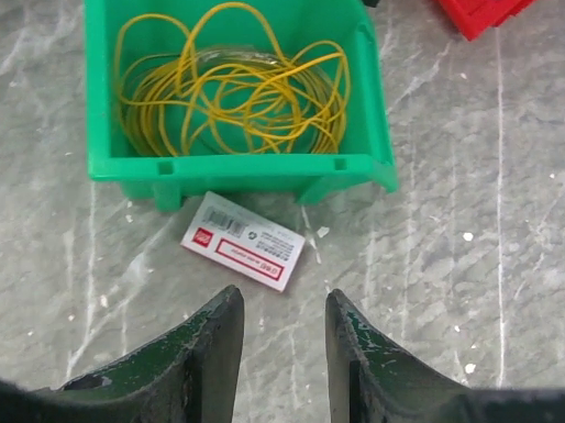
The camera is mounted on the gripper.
What depth does the camera see the green bin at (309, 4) at?
Its depth is about 285 mm.
